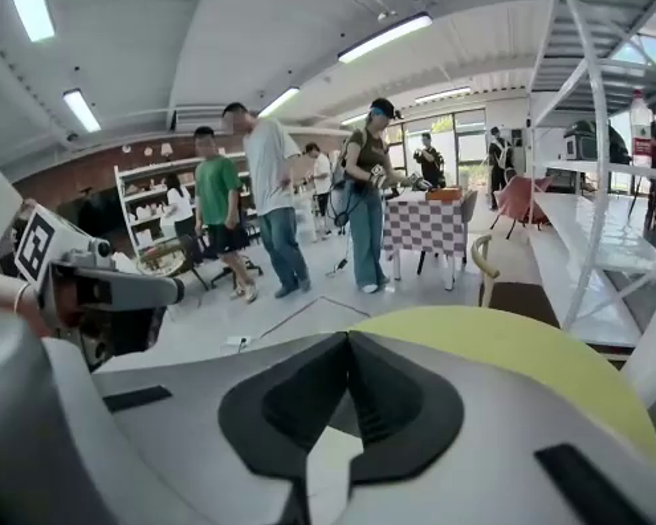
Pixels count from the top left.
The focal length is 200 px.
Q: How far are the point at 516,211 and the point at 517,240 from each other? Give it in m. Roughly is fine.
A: 0.4 meters
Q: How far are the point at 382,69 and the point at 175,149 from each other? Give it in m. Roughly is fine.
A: 4.4 meters
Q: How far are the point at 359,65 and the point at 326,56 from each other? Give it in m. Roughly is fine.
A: 0.7 meters
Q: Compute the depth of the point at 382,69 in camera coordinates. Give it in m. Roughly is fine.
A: 2.6 meters
